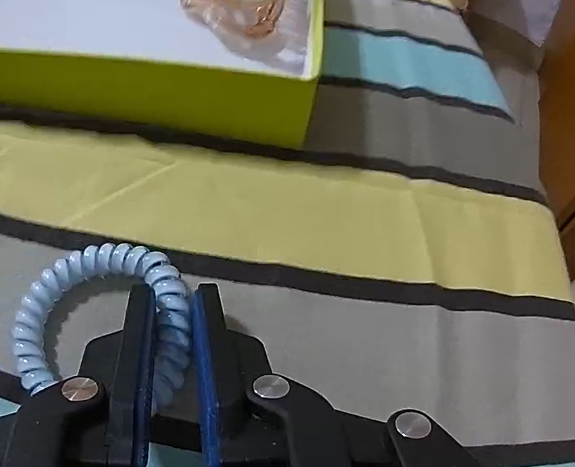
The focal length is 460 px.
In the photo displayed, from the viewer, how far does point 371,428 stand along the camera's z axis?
0.080 meters

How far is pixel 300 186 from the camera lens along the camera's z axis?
0.161 metres

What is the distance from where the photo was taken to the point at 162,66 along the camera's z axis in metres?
0.140

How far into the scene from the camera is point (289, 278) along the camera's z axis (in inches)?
5.56

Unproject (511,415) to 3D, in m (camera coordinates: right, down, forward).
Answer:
(0.075, 0.058, 0.127)

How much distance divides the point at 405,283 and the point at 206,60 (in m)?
0.127

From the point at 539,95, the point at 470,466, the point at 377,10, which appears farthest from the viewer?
the point at 539,95

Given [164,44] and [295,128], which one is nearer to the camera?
[295,128]

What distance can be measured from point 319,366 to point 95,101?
0.122 m

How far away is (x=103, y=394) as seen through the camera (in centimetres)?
7.3

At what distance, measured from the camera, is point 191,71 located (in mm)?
142

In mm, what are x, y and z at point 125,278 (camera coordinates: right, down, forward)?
(-48, 14, 132)

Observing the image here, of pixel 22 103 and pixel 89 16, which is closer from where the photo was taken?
pixel 22 103

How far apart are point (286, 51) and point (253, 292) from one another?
0.408 ft

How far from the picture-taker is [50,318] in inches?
4.71

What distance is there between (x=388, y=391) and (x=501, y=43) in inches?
55.44

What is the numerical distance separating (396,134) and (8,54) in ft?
0.512

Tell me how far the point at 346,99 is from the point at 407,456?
0.513ft

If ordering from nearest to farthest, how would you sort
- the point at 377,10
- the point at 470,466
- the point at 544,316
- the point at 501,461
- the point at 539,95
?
1. the point at 470,466
2. the point at 501,461
3. the point at 544,316
4. the point at 377,10
5. the point at 539,95

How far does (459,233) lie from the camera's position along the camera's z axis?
162 millimetres

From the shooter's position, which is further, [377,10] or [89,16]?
[377,10]

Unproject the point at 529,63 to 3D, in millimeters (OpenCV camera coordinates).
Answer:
(784, -480, 1213)

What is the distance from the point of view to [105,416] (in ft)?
0.235
